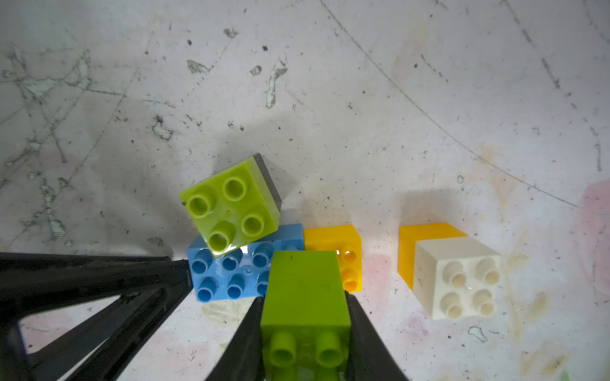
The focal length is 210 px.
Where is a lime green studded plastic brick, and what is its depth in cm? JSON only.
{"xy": [306, 324], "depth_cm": 7.5}
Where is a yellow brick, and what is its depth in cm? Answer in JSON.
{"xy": [340, 238], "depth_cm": 12.3}
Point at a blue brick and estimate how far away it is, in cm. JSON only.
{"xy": [229, 277], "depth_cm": 11.6}
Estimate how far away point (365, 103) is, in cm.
12.2
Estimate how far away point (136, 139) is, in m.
0.121
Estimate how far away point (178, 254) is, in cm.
13.7
